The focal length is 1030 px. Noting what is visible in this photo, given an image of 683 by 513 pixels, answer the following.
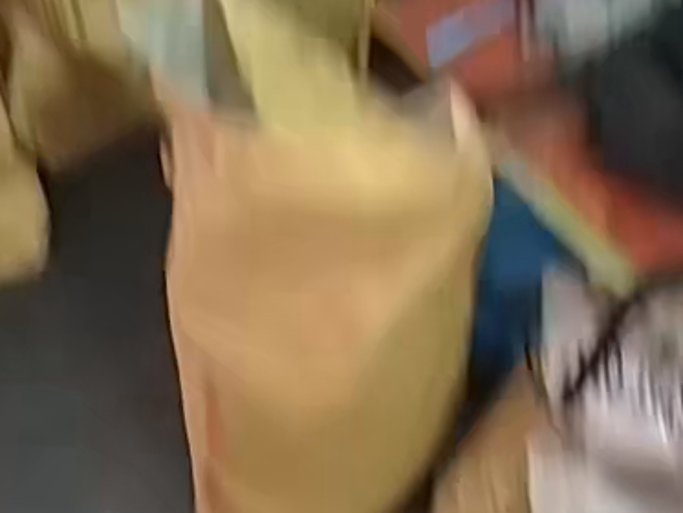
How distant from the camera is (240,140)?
983 millimetres

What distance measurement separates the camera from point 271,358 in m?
1.195

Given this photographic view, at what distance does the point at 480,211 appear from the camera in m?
1.045

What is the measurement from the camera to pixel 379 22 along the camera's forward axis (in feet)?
3.736

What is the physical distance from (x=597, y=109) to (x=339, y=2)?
45.67 inches

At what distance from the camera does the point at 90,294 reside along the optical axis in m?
1.917

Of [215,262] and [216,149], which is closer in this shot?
[216,149]

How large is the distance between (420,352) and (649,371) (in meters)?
0.308

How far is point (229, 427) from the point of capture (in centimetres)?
129.5

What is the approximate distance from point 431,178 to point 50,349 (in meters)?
1.134

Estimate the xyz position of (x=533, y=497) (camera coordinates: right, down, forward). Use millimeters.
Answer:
(220, 276, 1163)

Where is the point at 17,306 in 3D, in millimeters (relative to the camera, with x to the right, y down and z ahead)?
(-576, 91, 1883)

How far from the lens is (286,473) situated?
130.6cm

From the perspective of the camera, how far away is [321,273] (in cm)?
109.4

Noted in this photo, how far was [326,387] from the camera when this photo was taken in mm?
1199

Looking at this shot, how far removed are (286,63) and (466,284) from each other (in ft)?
1.107

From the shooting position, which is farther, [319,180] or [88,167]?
[88,167]

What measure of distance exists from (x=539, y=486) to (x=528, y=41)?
19.50 inches

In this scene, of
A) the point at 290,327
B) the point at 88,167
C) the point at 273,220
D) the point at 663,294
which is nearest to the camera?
the point at 663,294

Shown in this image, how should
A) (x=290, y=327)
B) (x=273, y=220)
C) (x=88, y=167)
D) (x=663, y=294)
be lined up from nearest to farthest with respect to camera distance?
(x=663, y=294), (x=273, y=220), (x=290, y=327), (x=88, y=167)

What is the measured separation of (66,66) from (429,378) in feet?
2.960

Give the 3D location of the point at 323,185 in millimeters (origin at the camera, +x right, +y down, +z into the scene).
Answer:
(-17, -68, 1008)

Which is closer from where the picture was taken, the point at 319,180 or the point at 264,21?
the point at 319,180
